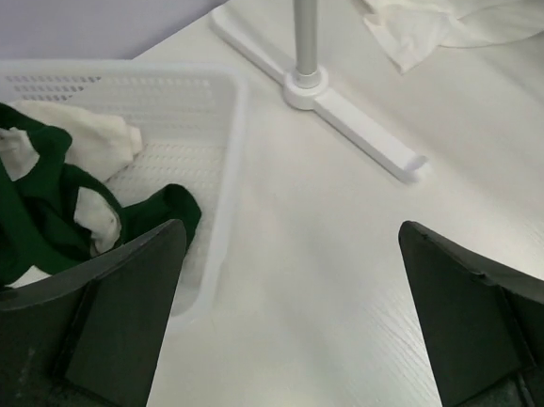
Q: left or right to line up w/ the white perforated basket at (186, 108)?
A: left
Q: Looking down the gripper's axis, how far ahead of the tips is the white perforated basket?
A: roughly 262 millimeters
